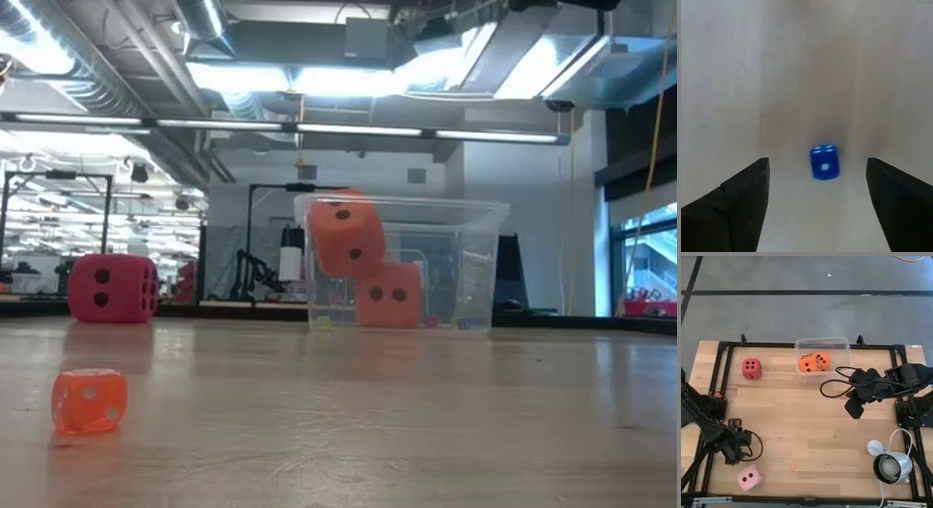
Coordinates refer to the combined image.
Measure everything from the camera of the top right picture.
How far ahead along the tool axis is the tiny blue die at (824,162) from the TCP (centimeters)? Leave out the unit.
1.0
